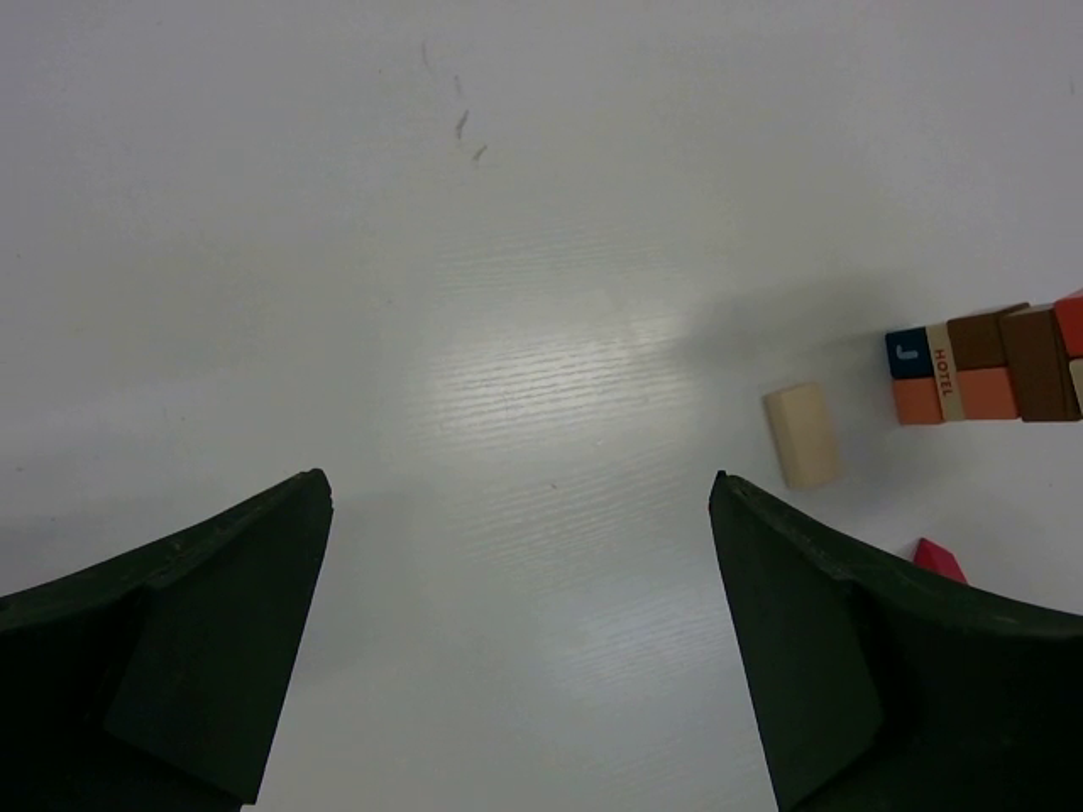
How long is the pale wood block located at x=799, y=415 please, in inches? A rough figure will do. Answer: About 2 in.
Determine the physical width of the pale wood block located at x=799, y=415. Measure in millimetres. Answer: I'd say 36 mm.
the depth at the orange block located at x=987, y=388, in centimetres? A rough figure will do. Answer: 37 cm, roughly.
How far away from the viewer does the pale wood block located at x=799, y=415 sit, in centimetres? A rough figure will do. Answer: It's 39 cm away.
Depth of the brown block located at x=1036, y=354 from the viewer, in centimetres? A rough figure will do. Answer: Depth: 34 cm.
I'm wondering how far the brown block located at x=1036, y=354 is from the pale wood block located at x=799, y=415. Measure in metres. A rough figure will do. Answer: Best guess: 0.12 m.
